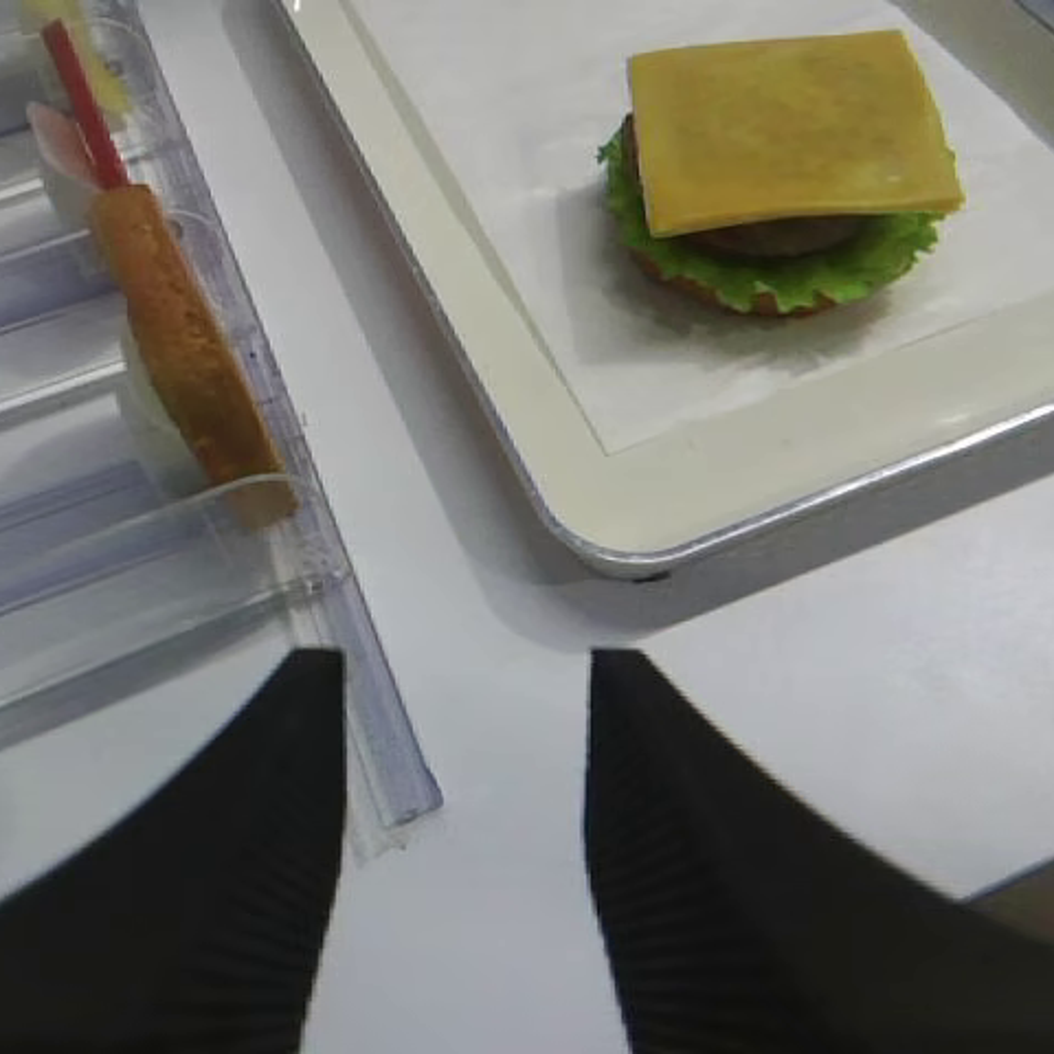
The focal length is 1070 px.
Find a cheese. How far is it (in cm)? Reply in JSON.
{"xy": [809, 126], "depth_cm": 33.9}
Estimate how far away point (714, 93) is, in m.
0.352
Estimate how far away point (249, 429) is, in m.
0.265
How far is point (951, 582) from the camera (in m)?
0.304
